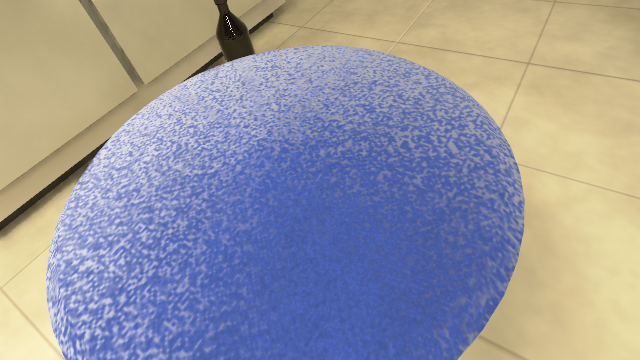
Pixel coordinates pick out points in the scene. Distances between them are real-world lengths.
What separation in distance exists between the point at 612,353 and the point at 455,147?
22.22 inches

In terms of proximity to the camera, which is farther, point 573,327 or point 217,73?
point 573,327

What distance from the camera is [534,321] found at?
616 millimetres

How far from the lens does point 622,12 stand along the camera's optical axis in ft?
3.93

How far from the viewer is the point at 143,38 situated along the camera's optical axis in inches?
41.54

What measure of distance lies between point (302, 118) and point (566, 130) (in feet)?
2.85

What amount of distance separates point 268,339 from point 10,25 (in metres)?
1.01

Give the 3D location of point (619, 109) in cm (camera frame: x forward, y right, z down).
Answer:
(91.1, 80.8, -19.0)

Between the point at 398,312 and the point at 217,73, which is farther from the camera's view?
the point at 217,73

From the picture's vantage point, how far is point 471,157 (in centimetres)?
28.5

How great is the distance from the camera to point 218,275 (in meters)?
0.25

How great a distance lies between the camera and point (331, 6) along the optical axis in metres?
1.58

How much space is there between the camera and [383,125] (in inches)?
12.62

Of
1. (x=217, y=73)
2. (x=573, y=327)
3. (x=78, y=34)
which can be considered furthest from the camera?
(x=78, y=34)

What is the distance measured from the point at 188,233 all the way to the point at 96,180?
0.14 metres

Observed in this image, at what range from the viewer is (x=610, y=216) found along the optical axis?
72.3cm

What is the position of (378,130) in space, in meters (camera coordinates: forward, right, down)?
(0.317, 0.055, -0.046)

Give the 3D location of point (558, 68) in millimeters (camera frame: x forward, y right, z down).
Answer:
(1056, 746, -349)

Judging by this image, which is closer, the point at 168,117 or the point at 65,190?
the point at 168,117

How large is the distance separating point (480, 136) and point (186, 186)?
0.876ft

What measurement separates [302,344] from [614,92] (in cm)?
117.8

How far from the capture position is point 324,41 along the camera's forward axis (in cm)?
137.9

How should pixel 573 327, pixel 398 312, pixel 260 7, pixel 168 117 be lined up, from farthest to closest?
1. pixel 260 7
2. pixel 573 327
3. pixel 168 117
4. pixel 398 312
